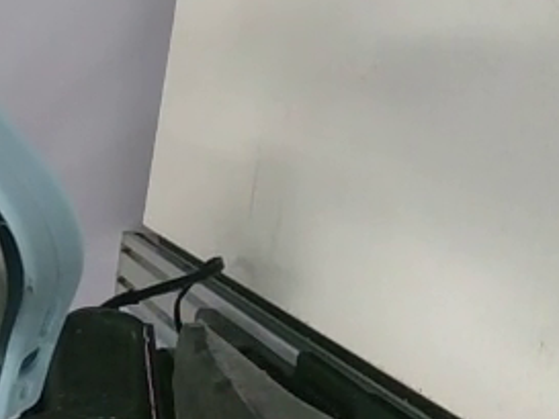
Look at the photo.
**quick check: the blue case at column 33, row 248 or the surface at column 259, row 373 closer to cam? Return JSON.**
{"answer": "surface at column 259, row 373"}

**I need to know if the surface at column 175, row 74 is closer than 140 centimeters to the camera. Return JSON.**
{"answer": true}

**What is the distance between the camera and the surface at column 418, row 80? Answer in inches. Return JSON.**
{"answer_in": 17.8}

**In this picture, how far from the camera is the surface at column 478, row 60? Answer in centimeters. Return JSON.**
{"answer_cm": 41.8}

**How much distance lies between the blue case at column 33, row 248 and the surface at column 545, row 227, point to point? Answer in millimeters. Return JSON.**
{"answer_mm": 268}

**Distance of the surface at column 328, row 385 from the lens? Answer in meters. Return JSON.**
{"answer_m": 0.487}

